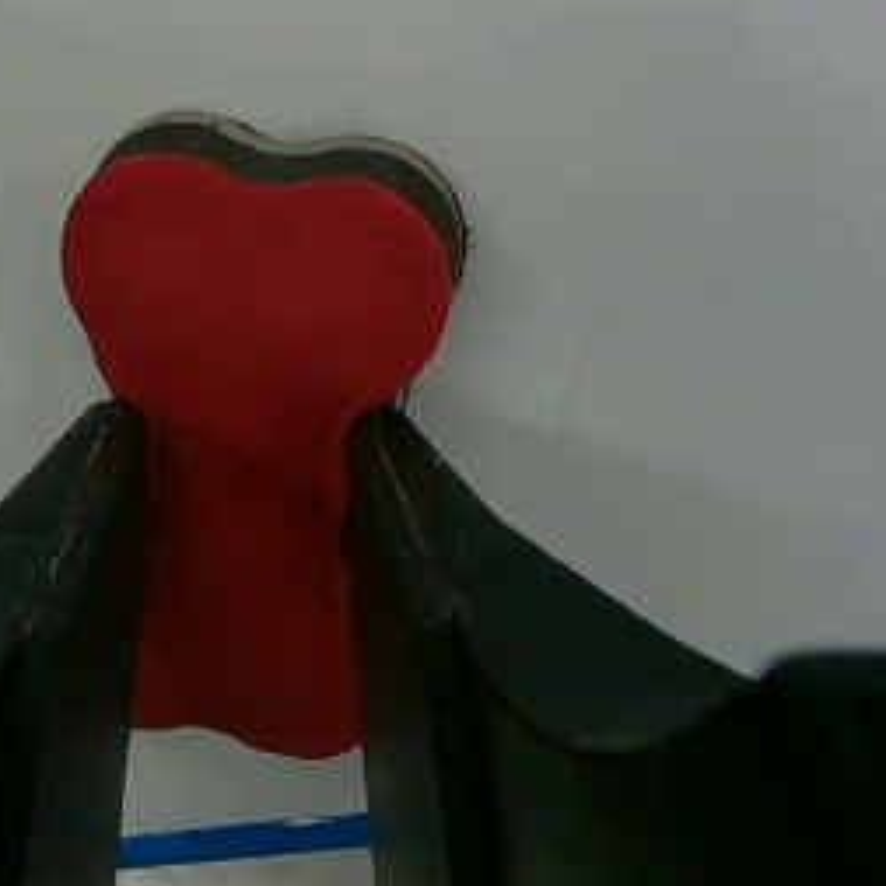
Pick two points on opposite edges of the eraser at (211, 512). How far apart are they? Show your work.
True size ≈ 6.3 cm
Endpoints: (170, 726), (282, 152)
Size in pixels = √((282 - 170)² + (726 - 152)²) = 585 px
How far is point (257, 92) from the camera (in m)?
0.15
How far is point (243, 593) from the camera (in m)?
0.14
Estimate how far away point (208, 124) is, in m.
0.15
